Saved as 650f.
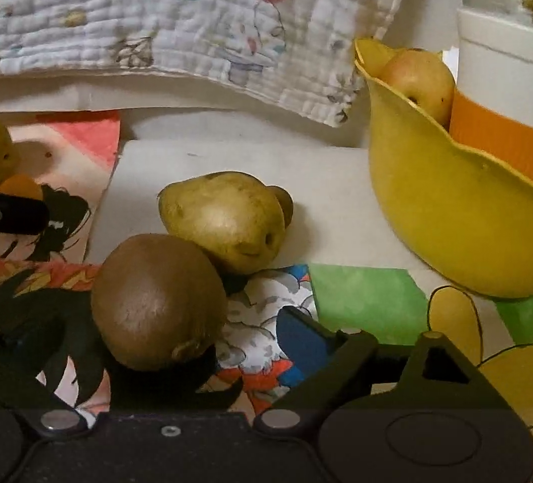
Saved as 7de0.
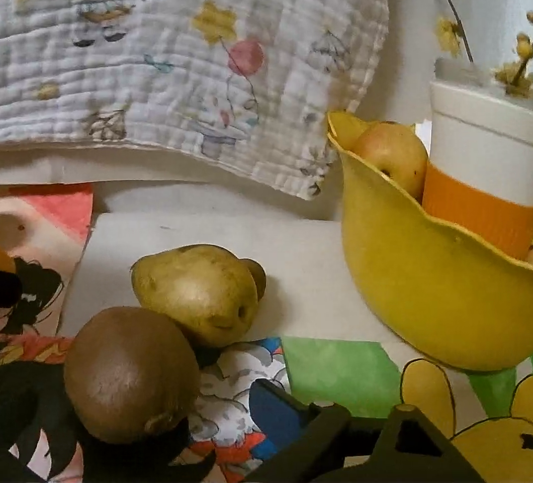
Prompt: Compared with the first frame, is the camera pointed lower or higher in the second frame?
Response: higher

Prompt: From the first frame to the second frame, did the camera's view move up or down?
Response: up

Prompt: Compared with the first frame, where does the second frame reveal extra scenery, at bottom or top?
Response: top

